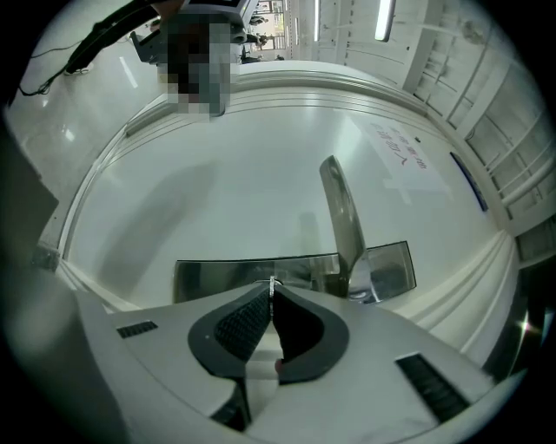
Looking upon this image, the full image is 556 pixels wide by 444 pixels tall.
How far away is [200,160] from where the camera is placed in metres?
0.240

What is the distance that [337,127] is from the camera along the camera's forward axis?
270mm

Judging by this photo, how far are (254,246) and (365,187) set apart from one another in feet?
0.661

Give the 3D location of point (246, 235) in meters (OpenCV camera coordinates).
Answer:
(-0.041, 0.020, 0.170)

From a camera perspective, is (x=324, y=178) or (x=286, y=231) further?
(x=286, y=231)

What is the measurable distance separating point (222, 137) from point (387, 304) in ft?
1.420

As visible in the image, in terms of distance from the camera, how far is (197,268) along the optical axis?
0.493 feet

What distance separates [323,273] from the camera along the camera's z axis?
0.461 ft

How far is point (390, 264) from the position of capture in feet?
0.456

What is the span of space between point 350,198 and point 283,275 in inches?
4.20

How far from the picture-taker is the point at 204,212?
0.188 meters

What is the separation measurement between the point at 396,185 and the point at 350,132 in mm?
172

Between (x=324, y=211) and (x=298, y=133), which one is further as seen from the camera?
(x=298, y=133)

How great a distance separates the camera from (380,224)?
16.7 cm

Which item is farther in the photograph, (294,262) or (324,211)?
(324,211)

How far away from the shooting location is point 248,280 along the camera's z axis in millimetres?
141

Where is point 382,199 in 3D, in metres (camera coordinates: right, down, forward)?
(0.178, -0.036, 0.184)

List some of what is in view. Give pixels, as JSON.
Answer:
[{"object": "key", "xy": [271, 284]}]
